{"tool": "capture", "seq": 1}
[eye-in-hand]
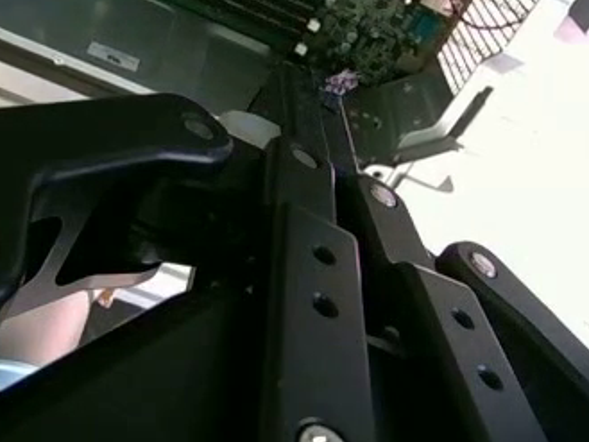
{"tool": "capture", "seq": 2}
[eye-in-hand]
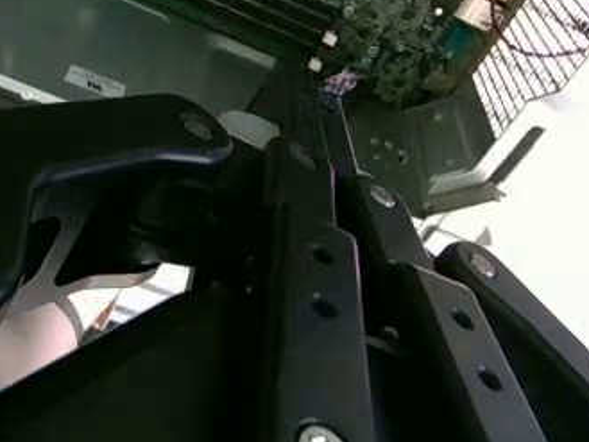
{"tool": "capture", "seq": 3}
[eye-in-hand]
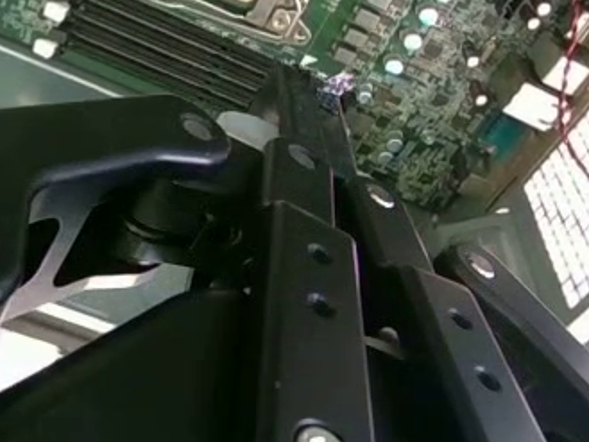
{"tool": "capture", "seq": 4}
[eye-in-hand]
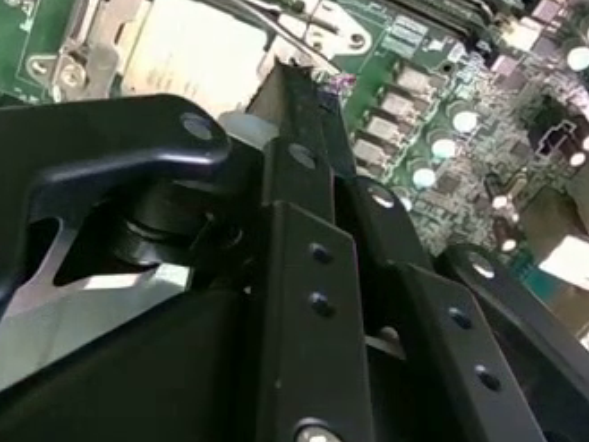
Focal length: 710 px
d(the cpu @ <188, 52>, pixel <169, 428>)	6.9 in
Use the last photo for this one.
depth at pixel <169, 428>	2.7 in
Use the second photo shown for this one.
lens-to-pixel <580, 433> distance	3.9 in
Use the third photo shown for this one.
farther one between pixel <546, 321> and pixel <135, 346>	Pixel <546, 321>
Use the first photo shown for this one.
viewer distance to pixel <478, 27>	16.7 in
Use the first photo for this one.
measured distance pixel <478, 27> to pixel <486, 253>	13.0 in
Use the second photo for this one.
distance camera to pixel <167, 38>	16.6 in
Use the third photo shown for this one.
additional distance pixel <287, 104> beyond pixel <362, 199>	0.8 in
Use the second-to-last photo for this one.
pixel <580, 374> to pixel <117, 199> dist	2.8 in
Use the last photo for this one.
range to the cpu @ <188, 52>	8.9 in
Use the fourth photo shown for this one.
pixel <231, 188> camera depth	4.4 in
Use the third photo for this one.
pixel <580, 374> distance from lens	4.1 in
